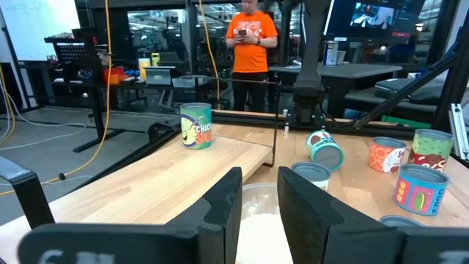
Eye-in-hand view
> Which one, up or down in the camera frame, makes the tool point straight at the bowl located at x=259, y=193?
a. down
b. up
a. down
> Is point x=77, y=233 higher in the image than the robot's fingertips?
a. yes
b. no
b. no
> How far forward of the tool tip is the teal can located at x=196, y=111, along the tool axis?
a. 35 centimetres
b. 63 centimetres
a. 35 centimetres
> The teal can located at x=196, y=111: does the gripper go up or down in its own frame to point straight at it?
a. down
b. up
a. down
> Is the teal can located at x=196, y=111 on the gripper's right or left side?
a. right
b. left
b. left
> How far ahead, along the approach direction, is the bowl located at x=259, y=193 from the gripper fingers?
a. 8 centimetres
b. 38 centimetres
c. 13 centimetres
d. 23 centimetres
d. 23 centimetres
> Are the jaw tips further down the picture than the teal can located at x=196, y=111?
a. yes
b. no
a. yes
